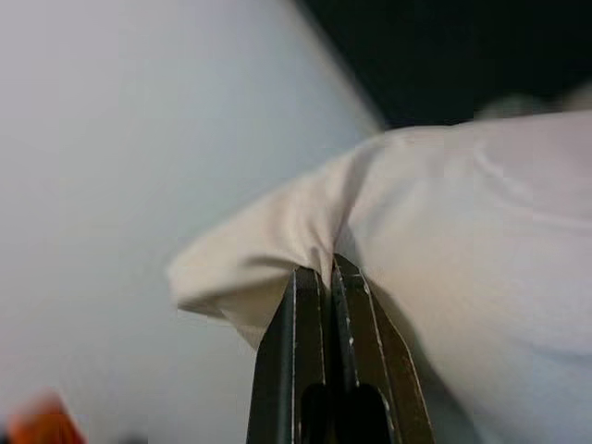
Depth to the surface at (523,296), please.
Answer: 8.1 centimetres
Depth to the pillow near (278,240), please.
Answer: 11.4 centimetres
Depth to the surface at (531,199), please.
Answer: 9.9 centimetres
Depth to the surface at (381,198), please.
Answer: 11.9 centimetres
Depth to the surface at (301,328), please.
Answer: 7.6 centimetres
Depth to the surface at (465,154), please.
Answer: 12.3 centimetres
